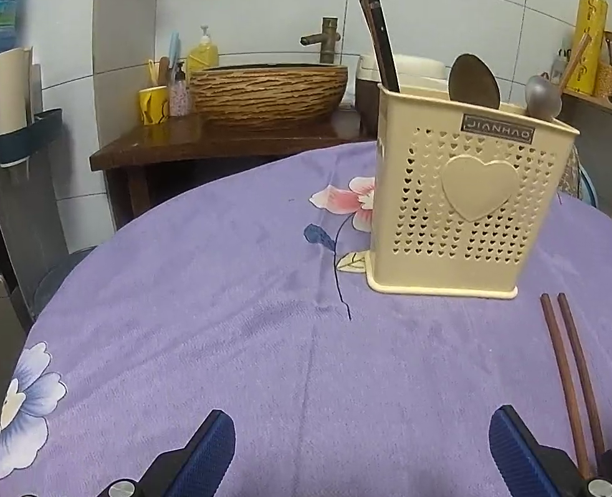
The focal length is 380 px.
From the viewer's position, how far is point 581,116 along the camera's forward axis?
1.090 metres

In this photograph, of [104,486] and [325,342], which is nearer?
[104,486]

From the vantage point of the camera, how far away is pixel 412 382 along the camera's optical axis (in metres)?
0.217

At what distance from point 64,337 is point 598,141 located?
1.485 metres

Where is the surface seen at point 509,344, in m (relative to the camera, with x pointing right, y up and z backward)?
(0.148, -0.067, -0.244)

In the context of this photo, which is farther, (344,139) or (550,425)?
(344,139)

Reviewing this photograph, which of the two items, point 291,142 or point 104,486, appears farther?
point 291,142

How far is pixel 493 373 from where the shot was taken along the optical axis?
0.220 metres

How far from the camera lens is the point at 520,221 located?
25.9 cm

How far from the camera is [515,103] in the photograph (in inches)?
45.56

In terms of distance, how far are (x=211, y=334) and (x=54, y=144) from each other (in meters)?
0.850

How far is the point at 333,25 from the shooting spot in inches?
38.40

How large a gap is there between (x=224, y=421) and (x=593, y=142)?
1457mm

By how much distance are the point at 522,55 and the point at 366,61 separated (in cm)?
76.2

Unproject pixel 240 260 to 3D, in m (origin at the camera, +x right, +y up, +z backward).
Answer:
(-0.058, -0.010, -0.336)

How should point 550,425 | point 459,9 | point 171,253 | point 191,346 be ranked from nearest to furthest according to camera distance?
point 550,425 < point 191,346 < point 171,253 < point 459,9

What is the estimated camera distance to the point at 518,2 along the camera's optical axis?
96.2 cm

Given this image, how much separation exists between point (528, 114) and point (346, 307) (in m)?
0.218

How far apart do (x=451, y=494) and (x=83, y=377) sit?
237 millimetres

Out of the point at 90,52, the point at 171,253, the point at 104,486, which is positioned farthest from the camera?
the point at 90,52

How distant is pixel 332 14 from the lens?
3.377ft

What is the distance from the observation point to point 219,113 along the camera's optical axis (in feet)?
2.639

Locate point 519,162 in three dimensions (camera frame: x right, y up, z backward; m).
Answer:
(0.143, 0.065, -0.231)
